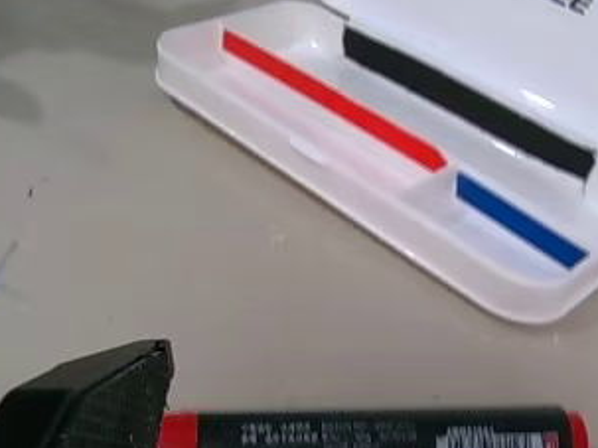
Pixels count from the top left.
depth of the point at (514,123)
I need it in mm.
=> Looks like 303 mm.
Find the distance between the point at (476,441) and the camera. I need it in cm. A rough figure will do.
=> Looks like 18 cm.
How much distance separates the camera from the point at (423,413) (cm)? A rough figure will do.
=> Approximately 19 cm.
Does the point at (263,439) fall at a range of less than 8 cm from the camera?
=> No
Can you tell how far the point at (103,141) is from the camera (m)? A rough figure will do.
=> Estimated at 0.31 m.
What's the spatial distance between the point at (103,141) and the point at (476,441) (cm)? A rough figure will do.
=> Somewhere around 19 cm.
